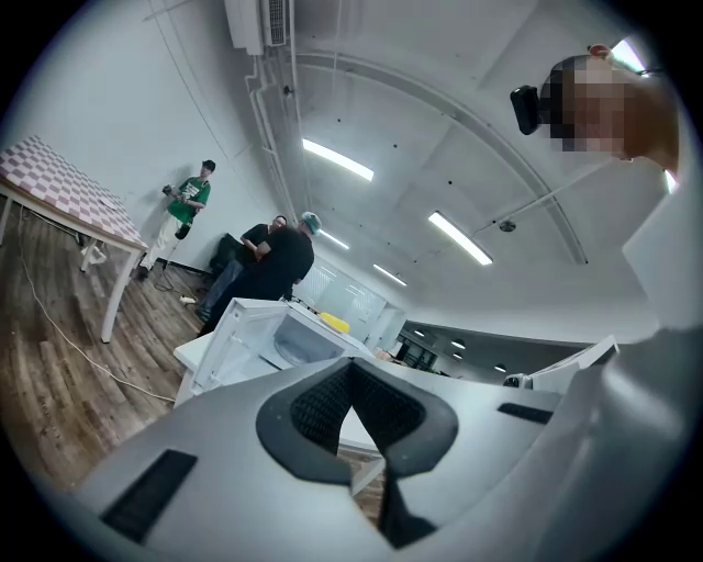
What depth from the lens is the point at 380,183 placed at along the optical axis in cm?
322.0

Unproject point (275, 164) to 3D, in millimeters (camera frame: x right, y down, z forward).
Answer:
(-1550, -2375, 2883)

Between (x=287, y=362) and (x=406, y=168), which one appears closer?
(x=287, y=362)

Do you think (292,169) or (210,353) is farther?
(292,169)

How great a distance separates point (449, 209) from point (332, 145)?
8.752 ft

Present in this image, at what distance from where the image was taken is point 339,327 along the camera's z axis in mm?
737

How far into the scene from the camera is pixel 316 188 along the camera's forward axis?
4616 millimetres

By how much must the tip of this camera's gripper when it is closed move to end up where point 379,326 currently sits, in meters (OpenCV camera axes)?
(1.031, 1.653, 5.575)

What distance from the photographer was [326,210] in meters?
5.50

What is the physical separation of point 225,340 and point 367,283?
5.85 m

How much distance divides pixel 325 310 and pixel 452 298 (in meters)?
4.05

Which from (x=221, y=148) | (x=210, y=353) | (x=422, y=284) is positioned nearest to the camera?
(x=210, y=353)

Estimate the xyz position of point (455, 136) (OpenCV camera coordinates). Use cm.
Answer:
(140.9, -190.3, 159.7)

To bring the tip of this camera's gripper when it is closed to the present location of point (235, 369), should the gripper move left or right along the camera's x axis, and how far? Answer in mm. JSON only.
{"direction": "left", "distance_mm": 344}

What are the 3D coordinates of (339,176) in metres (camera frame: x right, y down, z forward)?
(-0.242, -2.468, 3.638)

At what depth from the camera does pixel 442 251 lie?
4.02 m

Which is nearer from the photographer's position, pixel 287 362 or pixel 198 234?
pixel 287 362

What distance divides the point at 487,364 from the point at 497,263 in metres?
4.79

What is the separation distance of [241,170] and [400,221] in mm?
3754

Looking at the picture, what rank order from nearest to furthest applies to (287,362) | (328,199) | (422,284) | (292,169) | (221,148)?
(287,362) < (221,148) < (292,169) < (328,199) < (422,284)

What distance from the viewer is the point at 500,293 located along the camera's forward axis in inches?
111.83

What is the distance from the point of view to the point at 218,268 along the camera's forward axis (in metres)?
2.82

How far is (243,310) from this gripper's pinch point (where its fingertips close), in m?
0.27

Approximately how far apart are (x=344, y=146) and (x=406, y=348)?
4806 millimetres

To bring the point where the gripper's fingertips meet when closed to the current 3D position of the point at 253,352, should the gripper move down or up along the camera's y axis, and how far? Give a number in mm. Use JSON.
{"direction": "down", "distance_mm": 210}

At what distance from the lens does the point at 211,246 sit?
3022mm

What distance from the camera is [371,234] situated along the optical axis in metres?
5.38
